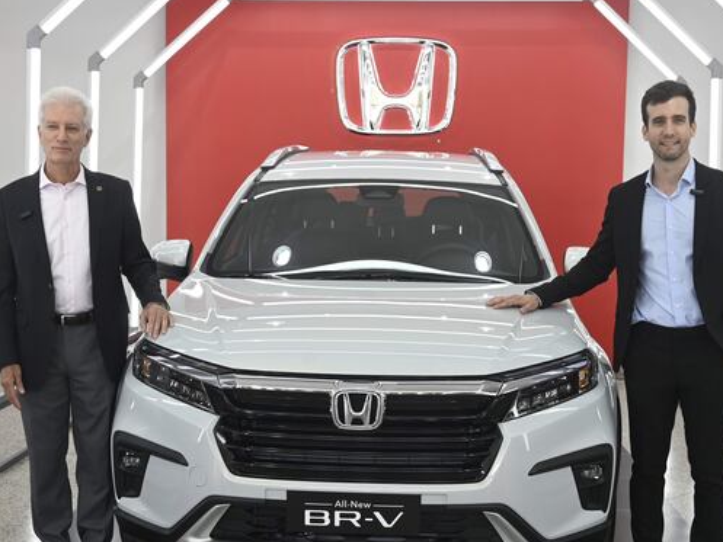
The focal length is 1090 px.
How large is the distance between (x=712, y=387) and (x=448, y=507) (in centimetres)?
93

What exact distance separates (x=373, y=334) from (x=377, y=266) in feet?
2.62

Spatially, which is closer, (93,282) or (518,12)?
(93,282)

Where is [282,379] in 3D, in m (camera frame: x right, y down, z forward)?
(-0.21, 0.30, 2.93)

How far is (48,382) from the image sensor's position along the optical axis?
3.30 meters

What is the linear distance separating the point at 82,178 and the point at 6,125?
5.90 meters

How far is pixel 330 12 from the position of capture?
28.9 feet

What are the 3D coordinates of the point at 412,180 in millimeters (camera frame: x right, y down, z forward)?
(196, -348, 4246)

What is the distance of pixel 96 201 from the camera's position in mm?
3303

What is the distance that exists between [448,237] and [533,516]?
4.60 ft

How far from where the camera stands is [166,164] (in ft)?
29.3

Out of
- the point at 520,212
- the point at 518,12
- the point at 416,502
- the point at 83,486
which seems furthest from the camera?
the point at 518,12

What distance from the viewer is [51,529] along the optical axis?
3425 mm

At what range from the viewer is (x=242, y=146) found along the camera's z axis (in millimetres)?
8901

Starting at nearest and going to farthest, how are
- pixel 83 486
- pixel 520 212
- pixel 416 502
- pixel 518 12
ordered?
1. pixel 416 502
2. pixel 83 486
3. pixel 520 212
4. pixel 518 12

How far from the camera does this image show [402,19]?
8.86 meters

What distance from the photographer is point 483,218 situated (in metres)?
4.19

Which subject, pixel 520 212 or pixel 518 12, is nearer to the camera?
pixel 520 212

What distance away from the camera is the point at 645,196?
3.34 metres

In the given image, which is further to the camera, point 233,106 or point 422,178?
point 233,106

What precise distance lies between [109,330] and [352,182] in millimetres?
1315

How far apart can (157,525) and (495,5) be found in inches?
262

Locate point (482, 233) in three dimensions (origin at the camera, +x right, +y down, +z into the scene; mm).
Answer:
(452, -141, 4126)
